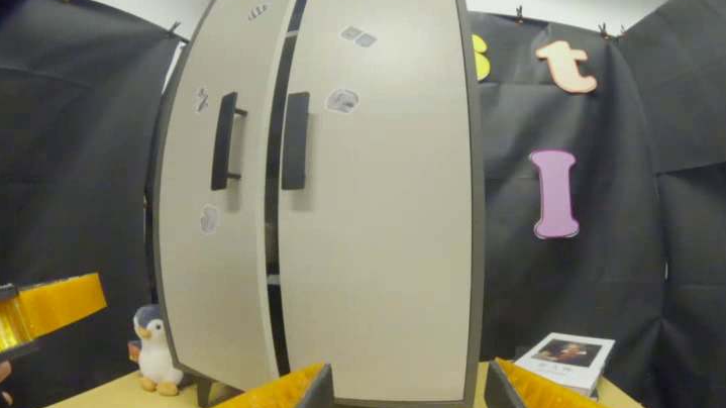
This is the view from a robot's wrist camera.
### Distance from the surface at [388, 364] to the surface at [606, 249]?
Estimated: 31.0 inches.

### For my depth test, please say which of the surface at [388, 364] and the surface at [606, 249] is the farther object.
the surface at [606, 249]

### From this vantage point, how far off is the surface at [610, 284]?
Maybe 28.6 inches.

### Camera distance of the surface at [306, 246]?
15.9 inches.

